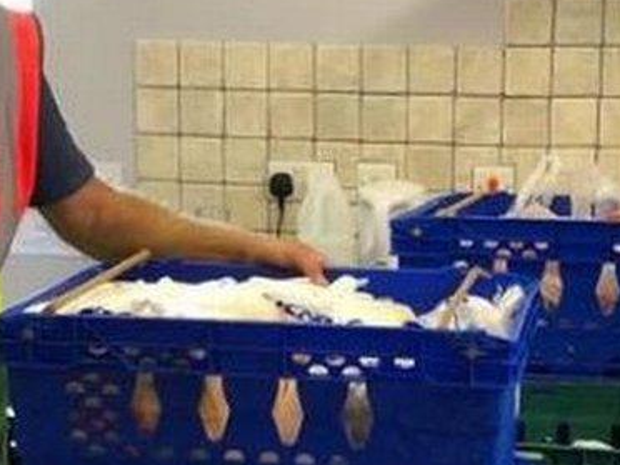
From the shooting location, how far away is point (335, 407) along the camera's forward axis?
3.88 feet

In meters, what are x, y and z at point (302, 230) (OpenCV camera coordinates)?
(-0.02, 0.00, 2.80)

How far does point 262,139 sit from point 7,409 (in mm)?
1399

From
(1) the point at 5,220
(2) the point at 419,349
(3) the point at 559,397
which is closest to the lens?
(2) the point at 419,349

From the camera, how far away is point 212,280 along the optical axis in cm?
147

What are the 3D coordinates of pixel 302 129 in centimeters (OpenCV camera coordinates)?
(-2, -23, 284)

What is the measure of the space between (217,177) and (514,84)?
689mm

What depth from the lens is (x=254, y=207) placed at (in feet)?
9.52

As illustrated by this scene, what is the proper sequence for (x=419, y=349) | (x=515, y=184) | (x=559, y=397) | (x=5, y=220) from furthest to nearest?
(x=515, y=184), (x=559, y=397), (x=5, y=220), (x=419, y=349)

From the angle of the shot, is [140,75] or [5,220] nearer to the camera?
[5,220]

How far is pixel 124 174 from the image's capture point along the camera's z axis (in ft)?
9.75

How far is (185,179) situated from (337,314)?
5.60ft

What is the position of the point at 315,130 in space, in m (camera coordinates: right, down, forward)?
(0.01, -0.22, 2.83)

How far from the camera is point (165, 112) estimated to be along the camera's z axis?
2.91 m

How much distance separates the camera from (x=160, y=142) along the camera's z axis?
2.92 m

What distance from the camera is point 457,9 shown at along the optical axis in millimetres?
2732

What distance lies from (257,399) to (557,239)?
0.80 meters

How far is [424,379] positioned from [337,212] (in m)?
1.62

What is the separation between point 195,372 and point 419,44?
170 cm

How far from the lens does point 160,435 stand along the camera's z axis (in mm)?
1220

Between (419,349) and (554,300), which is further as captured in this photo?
(554,300)

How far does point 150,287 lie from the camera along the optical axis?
1350 mm
